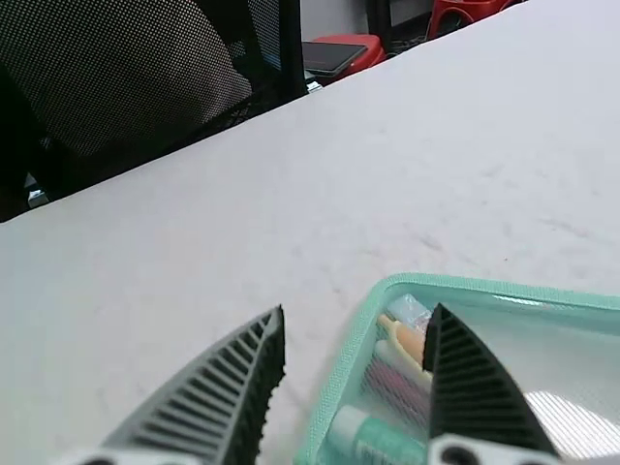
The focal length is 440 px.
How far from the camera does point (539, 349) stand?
0.212m

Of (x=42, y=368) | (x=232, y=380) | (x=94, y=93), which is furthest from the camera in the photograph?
(x=94, y=93)

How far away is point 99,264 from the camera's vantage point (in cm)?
36.0

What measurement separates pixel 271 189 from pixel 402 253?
13.5 centimetres

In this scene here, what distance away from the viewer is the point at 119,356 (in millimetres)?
284

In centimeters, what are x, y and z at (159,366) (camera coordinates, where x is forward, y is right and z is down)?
(26.9, -9.3, 8.1)

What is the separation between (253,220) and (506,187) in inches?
7.25

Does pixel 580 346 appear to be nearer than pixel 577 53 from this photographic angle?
Yes

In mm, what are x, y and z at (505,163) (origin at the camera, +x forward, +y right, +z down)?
(309, 136, -51)

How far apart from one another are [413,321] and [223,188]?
0.219 metres

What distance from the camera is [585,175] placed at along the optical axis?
28.0cm

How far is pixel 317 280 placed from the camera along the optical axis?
0.282 m

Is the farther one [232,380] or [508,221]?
[508,221]

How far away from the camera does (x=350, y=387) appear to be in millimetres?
217

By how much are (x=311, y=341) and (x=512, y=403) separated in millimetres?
170

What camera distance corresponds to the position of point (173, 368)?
0.869 ft

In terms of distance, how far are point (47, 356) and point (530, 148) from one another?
0.367 meters

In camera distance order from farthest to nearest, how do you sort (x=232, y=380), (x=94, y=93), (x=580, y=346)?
(x=94, y=93)
(x=580, y=346)
(x=232, y=380)

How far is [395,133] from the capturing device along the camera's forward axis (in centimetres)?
37.3

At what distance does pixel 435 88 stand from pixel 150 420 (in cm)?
39.0

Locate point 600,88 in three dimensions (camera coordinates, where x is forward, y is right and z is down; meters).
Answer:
(0.337, 0.222, -0.113)

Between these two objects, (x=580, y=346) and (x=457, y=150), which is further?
(x=457, y=150)

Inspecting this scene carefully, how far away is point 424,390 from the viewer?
0.210m
